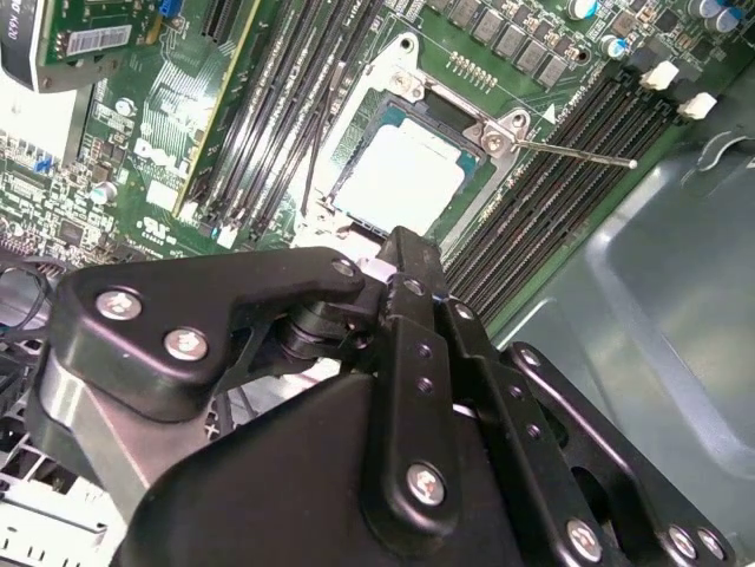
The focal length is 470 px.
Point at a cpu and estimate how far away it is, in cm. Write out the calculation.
Location: (401, 176)
Edge pixels: (376, 225), (432, 135)
Size in the image = sqrt((432 - 376)**2 + (225 - 135)**2) = 106 px
Actual size ~ 4.8 cm
Distance = focal length * actual size / size in the image = 470 * 4.8 / 106 = 21.3 cm
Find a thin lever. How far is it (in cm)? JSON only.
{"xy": [578, 154], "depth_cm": 19.8}
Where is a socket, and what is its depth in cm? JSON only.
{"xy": [354, 117], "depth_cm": 20.1}
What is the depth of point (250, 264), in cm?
9.7
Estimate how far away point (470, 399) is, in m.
0.10
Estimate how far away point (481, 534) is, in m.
0.07
